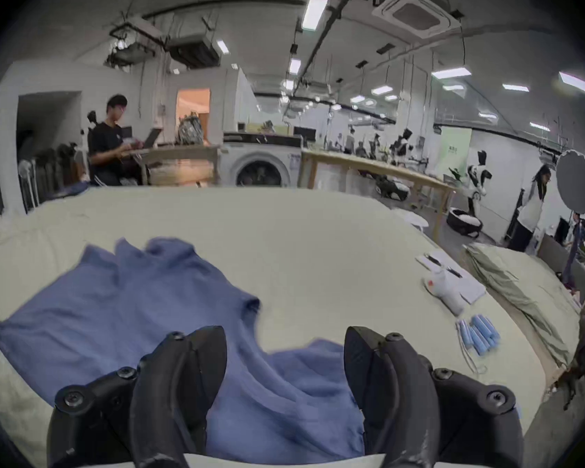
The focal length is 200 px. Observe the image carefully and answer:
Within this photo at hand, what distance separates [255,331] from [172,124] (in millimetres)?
6973

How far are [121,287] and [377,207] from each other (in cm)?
100.4

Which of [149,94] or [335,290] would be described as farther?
[149,94]

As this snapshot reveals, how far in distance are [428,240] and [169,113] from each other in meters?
7.112

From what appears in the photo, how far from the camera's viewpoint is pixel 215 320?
26.5 cm

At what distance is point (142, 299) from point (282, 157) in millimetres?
1305

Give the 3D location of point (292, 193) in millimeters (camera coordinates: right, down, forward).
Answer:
(1, -191, 918)

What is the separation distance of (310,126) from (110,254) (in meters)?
8.132

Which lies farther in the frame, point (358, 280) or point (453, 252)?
point (453, 252)

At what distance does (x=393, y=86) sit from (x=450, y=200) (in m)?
4.818

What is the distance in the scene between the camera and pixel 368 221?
719 mm

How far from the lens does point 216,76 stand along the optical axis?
444.9cm

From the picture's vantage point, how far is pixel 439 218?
1.871 metres

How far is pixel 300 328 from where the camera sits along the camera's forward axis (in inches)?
11.04

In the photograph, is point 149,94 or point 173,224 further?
point 149,94

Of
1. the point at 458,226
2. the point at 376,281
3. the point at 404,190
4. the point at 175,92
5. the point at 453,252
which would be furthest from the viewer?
the point at 175,92

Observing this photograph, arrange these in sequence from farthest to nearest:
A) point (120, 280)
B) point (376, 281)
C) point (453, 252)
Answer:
point (453, 252) → point (376, 281) → point (120, 280)

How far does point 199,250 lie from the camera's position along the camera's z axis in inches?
16.55

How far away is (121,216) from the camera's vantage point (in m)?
0.511

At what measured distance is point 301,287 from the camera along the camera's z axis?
362 millimetres

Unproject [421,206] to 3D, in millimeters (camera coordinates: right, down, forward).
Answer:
(2862, -629, 3759)

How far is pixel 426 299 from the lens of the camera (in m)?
0.356

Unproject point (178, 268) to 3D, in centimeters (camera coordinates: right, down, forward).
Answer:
(-22.5, 6.6, 34.2)
